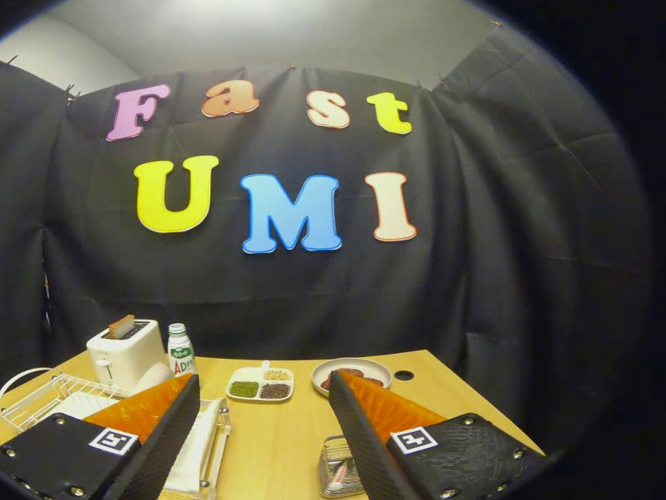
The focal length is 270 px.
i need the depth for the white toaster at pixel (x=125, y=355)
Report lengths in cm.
Around 35.8 cm.
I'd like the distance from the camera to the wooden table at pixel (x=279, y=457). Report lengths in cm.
Around 29.3 cm.
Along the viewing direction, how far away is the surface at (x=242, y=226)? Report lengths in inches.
Around 33.6 in.
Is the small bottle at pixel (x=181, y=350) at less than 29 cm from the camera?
No.
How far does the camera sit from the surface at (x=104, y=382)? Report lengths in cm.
Around 31.9 cm.
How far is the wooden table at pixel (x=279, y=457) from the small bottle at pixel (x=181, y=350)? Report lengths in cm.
Around 31.4 cm.
